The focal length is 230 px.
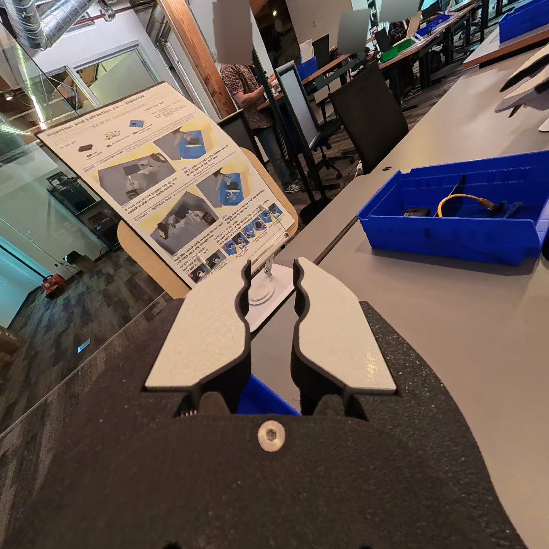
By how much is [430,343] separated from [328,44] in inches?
122.45

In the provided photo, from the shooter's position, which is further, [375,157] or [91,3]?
[91,3]

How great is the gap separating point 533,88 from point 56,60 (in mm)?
4287

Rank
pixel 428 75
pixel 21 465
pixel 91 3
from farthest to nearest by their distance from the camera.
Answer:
1. pixel 428 75
2. pixel 91 3
3. pixel 21 465

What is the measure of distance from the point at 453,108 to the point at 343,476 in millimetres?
1589

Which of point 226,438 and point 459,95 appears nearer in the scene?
point 226,438

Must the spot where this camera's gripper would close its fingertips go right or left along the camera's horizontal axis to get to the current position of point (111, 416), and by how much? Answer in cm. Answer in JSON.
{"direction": "left", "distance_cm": 3.8}

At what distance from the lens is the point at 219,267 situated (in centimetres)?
46.8

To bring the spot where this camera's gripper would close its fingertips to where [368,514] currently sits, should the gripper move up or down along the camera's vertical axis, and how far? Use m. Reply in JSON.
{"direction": "down", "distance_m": 0.049}

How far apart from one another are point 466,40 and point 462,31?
489mm

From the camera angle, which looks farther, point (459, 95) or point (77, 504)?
point (459, 95)

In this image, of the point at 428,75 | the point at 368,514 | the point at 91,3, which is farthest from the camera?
the point at 428,75

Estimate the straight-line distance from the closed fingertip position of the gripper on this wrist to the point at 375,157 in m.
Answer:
1.370

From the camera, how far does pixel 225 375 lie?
0.220 feet

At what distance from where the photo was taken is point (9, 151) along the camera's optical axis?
14.783ft

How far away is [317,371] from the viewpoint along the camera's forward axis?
0.067 meters

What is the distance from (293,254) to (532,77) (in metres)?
0.566

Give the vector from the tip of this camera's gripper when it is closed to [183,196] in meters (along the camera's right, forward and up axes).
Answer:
(-0.178, 0.306, 0.145)

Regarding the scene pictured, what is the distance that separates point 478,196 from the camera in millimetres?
515

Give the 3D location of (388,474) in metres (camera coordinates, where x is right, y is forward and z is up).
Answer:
(0.022, 0.044, -0.038)

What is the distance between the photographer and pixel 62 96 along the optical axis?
3137 mm

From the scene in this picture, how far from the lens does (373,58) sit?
11.440 feet

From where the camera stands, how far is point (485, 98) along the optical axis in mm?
1023

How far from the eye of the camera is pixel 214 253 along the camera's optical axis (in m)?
0.468

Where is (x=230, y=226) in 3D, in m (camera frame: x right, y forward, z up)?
(-0.094, 0.488, 0.101)

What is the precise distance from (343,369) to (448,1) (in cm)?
700.0

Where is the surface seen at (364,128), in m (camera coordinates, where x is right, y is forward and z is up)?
(0.469, 1.202, 0.763)
